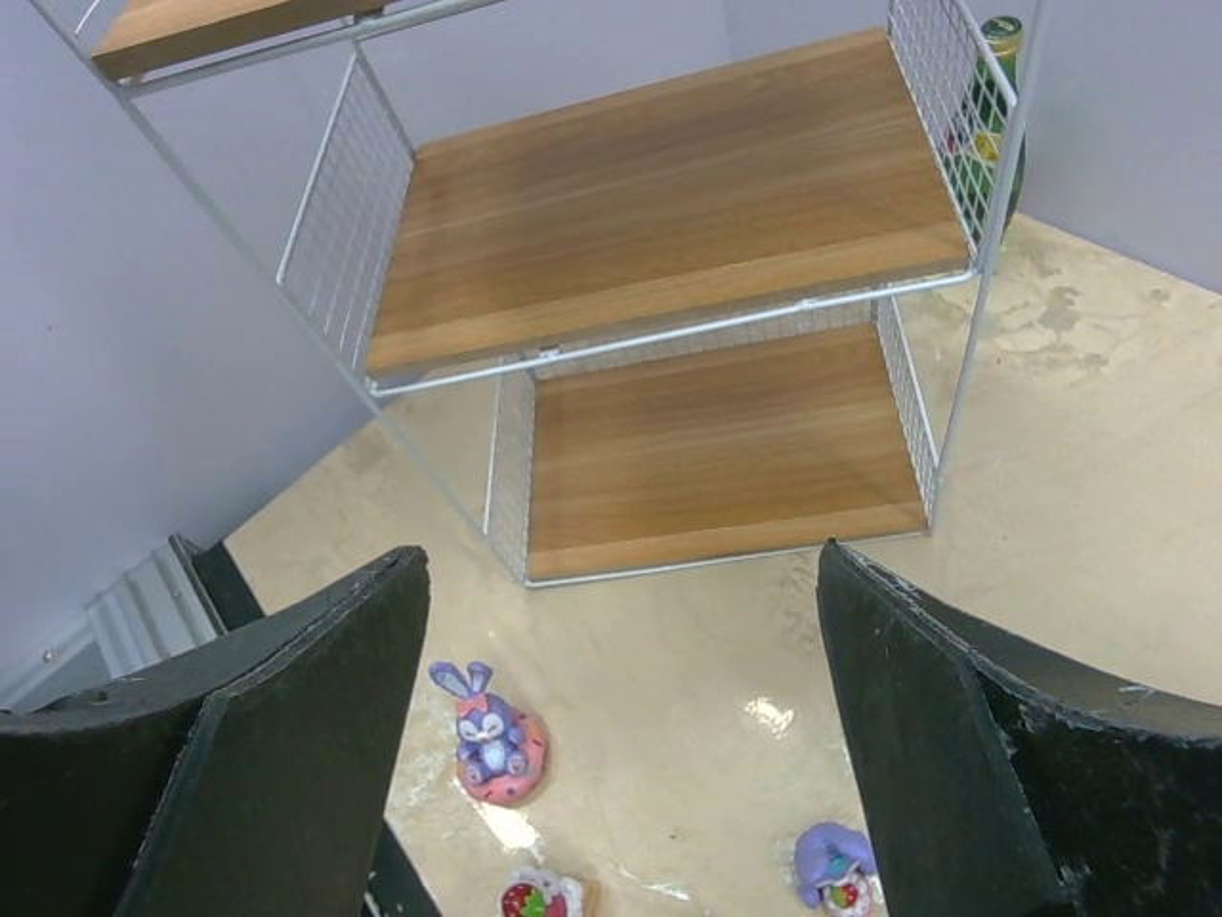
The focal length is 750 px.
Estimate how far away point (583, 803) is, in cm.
48.6
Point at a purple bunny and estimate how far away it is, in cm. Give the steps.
Position in the image: (489, 736)
Edge pixels: (457, 726), (511, 708)
Size in the image = √((511 - 457)² + (726 - 708)²) = 57 px
Physical size ≈ 3.6 cm
Distance from the camera = focal length · physical size / size in the image = 750 · 3.6 / 57 = 47.4 cm
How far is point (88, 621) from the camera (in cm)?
66.1
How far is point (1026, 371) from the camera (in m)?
0.568
